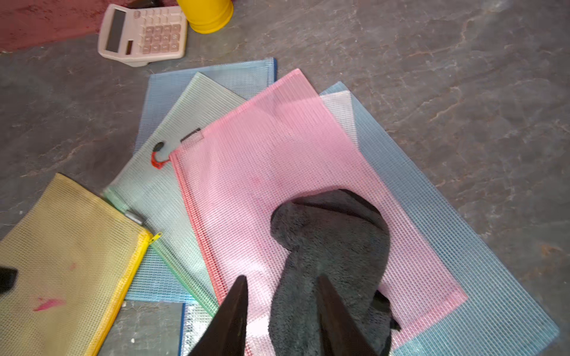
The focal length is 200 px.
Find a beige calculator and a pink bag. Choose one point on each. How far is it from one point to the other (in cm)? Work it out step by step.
Beige calculator: at (142, 34), depth ≈ 38.2 cm
Pink bag: at (277, 154), depth ≈ 28.9 cm
Difference in the image plane ≈ 34.4 cm
Depth difference = 38.2 - 28.9 = 9.3 cm
Total distance = √(difference in the image plane² + depth difference²) = √(34.4² + 9.3²) = 35.6 cm
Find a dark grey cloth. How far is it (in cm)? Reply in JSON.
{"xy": [333, 240], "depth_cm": 22.0}
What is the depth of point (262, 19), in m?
0.372
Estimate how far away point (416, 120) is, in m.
0.272
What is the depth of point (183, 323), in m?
0.250
